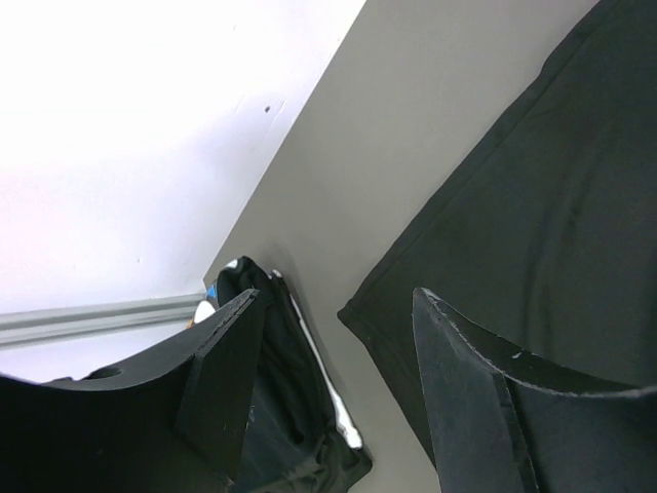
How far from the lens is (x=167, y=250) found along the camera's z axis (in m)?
0.500

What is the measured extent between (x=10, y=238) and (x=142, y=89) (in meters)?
0.201

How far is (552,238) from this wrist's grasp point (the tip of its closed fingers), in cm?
16.1

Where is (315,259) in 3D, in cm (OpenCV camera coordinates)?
(-1.8, 1.2, 40.3)

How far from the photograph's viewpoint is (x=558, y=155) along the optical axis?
237mm

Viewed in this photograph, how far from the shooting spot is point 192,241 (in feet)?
1.671

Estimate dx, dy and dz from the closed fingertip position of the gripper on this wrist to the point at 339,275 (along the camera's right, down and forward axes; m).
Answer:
(0.004, 0.008, 0.231)

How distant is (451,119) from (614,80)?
0.102 m

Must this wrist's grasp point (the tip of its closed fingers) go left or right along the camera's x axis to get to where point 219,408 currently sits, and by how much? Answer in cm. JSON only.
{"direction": "left", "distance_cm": 2.9}

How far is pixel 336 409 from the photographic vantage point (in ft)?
1.224

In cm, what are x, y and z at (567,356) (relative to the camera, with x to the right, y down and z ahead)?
(14.0, 6.6, 23.8)

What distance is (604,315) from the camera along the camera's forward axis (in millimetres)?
223

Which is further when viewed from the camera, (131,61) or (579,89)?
(131,61)

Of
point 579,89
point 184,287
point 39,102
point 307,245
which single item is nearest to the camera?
point 579,89

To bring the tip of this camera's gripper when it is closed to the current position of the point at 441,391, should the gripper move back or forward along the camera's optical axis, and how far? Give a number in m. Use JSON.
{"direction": "back", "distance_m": 0.044}

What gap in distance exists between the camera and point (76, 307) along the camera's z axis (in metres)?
0.504

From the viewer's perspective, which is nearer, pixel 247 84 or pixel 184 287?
pixel 247 84

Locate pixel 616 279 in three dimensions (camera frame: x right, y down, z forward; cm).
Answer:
(15.5, 1.8, 21.8)

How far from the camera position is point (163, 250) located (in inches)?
19.57

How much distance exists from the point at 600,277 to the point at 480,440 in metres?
0.192

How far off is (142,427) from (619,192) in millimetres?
248

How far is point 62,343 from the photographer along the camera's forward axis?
1.613ft

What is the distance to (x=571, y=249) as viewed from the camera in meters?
0.233

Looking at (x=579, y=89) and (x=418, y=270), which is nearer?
(x=579, y=89)

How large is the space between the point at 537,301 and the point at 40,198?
41.7 centimetres

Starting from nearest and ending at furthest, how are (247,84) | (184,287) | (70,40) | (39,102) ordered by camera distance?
(70,40) → (39,102) → (247,84) → (184,287)

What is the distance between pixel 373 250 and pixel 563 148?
164 millimetres
